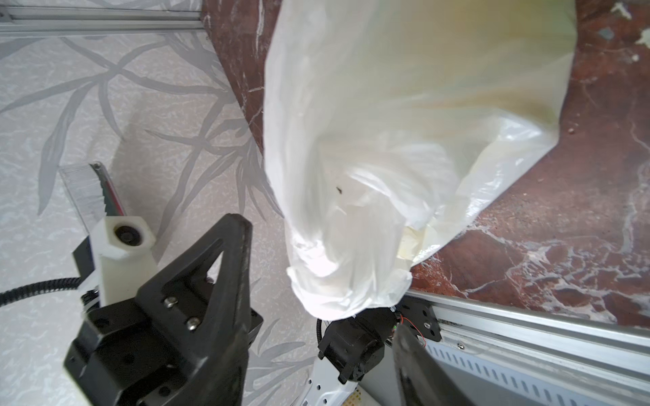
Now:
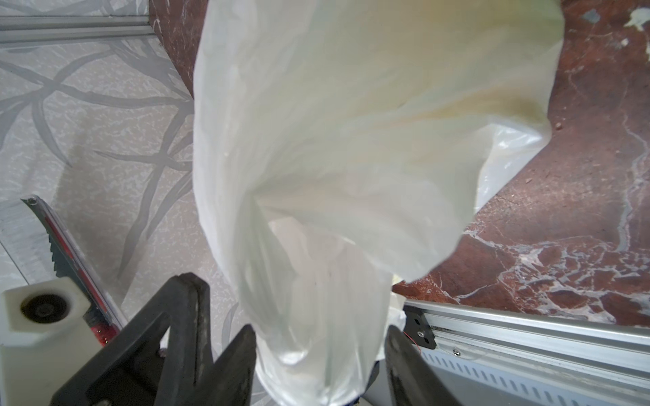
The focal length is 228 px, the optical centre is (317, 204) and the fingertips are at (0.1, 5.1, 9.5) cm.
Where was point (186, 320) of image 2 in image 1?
[235, 245]
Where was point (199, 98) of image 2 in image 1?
[274, 78]
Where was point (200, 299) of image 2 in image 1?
[246, 233]
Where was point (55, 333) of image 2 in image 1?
[134, 254]
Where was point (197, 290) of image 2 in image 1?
[244, 225]
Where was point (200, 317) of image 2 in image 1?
[245, 246]
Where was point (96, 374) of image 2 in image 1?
[169, 277]
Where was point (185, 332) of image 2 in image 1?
[234, 253]
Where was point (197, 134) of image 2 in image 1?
[273, 103]
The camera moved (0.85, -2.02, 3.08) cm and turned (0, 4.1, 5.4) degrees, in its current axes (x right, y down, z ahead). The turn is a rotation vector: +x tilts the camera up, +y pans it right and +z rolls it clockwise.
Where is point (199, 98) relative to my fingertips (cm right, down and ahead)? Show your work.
Match in image 1: (274, 78)
Lens distortion: small
Without the rotation = (274, 78) rotated by (0, -4.1, -5.4) degrees = (245, 81)
Disparity in x = 245 - 199 = 46 px
Pixels from centre = 245 - 317 = -72 px
Depth = (focal length * move right - pixels from centre * move ahead) / disparity = (228 * 0.85 - (-72) * 3.08) / 46 = (193.8 - (-221.76)) / 46 = 415.56 / 46 = 9.0 cm
Right of the camera: about -4.7 cm
Down from the camera: about -3.9 cm
From the fingertips = (right, down, depth) - fingertips = (-4.7, -3.9, 9.0) - (0.1, 5.1, 9.5) = (-4.8, -9.0, -0.5) cm
Would closing now pinch that exact spot? no
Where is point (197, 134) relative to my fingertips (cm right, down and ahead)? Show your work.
Match in image 1: (273, 103)
Lens distortion: small
Without the rotation = (273, 103) rotated by (0, -4.1, -5.4) degrees = (246, 107)
Disparity in x = 246 - 197 = 49 px
Pixels from centre = 246 - 317 = -71 px
Depth = (focal length * move right - pixels from centre * move ahead) / disparity = (228 * 0.85 - (-71) * 3.08) / 49 = (193.8 - (-218.68)) / 49 = 412.48 / 49 = 8.4 cm
Right of the camera: about -4.4 cm
Down from the camera: about -2.4 cm
From the fingertips = (right, down, depth) - fingertips = (-4.4, -2.4, 8.4) - (0.1, 5.1, 9.5) = (-4.5, -7.5, -1.1) cm
Would closing now pinch that exact spot? no
